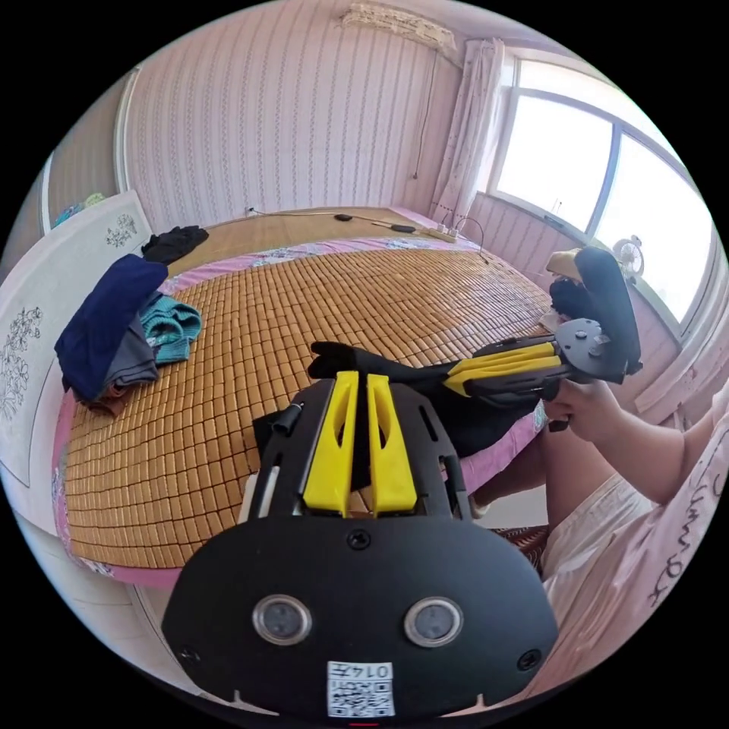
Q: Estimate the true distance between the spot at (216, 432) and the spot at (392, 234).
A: 67.3 inches
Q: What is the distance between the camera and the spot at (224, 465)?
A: 15.4 inches
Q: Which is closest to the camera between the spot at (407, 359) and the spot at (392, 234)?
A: the spot at (407, 359)
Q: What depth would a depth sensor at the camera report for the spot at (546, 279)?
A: 62.9 inches
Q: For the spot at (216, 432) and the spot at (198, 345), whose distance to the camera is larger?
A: the spot at (198, 345)
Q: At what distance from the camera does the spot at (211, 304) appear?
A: 29.1 inches
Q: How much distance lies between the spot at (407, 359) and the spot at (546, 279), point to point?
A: 84.9 inches
